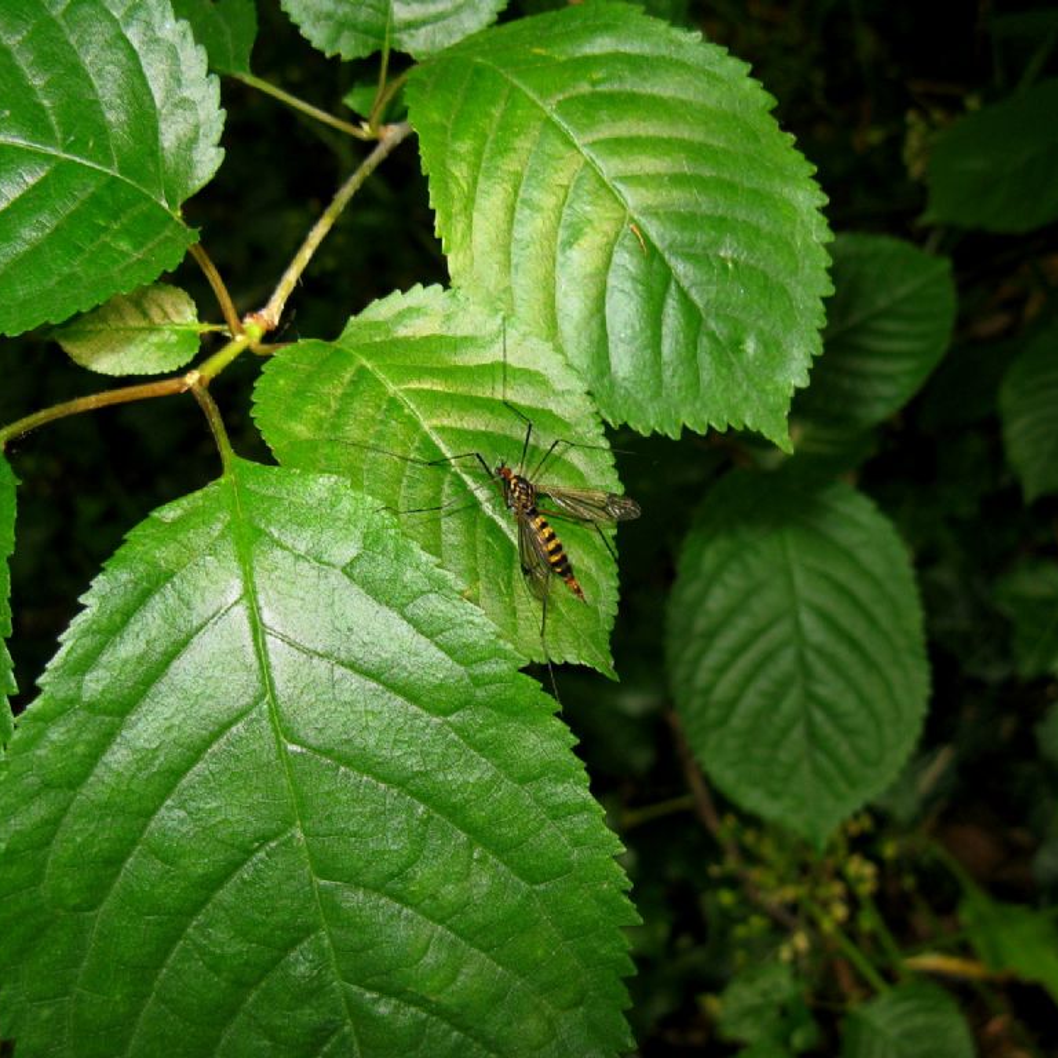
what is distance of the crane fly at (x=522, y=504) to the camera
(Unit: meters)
0.138 meters.
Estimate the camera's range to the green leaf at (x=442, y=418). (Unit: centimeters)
13.0 centimeters.
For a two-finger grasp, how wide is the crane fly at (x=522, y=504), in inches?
1.1 inches.
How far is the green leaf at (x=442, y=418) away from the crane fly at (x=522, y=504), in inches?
0.5 inches.
